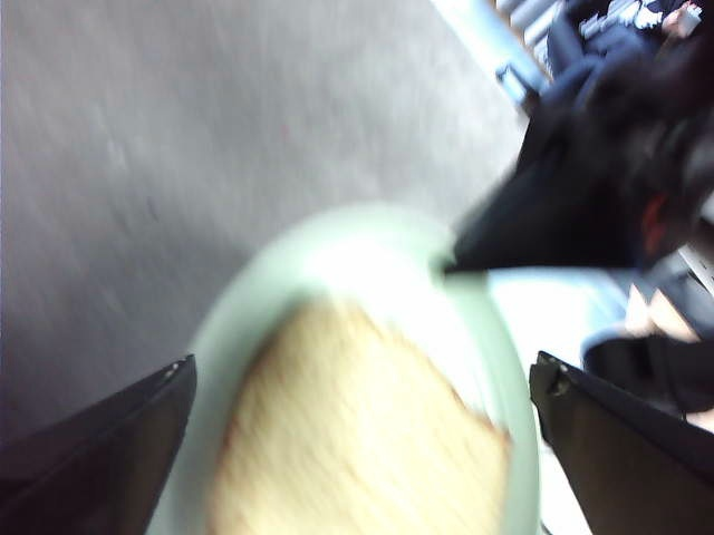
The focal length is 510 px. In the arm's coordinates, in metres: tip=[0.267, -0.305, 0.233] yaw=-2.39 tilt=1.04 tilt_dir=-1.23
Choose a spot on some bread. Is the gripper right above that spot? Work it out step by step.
Bread: at (357, 434)
Spot straight below the gripper: (295, 407)
Offset right in the image ≈ 0.018 m
Offset up in the image ≈ -0.007 m
Image right, in the arm's axes = (cos(yaw), sin(yaw)) = (cos(-2.39), sin(-2.39)) = (-0.731, -0.683)
Image up, in the arm's axes = (-sin(yaw), cos(yaw)) = (0.683, -0.731)
Move = offset right · image right + offset up · image up = 0.018 · (-0.731, -0.683) + (-0.007) · (0.683, -0.731) = (-0.018, -0.007) m
Target = tip + move = (0.267, -0.305) + (-0.018, -0.007) = (0.249, -0.312) m
Distance to move = √((-0.018)² + (-0.007)²) = 0.019 m
Lined up (within 0.02 m)? 0.019 < 0.02, so yes
